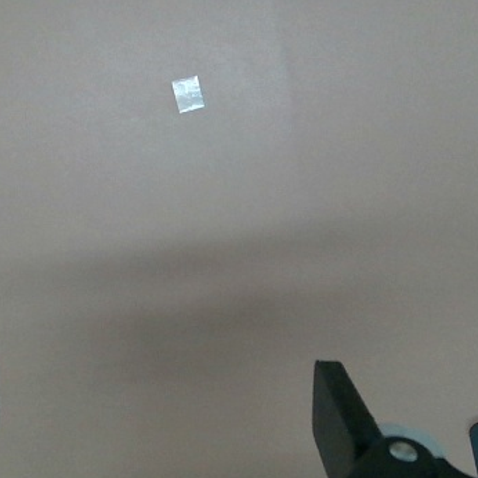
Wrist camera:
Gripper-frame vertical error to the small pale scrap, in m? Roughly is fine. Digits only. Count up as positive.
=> 0.11
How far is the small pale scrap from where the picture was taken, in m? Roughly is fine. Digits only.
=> 0.49
